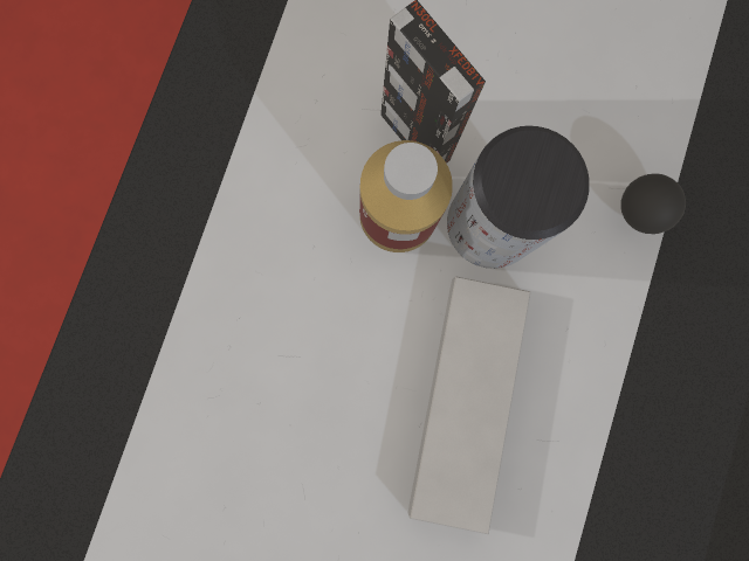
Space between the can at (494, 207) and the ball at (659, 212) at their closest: 0.058 metres
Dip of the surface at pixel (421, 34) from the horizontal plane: 0°
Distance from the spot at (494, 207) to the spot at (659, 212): 0.154 metres
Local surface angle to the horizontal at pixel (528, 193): 0°
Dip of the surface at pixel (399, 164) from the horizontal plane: 0°
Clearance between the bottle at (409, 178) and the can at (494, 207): 0.007 metres
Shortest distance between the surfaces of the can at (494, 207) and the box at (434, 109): 0.023 metres
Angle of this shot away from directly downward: 7°
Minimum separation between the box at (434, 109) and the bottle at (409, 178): 0.009 metres
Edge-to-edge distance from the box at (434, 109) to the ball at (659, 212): 0.125 metres
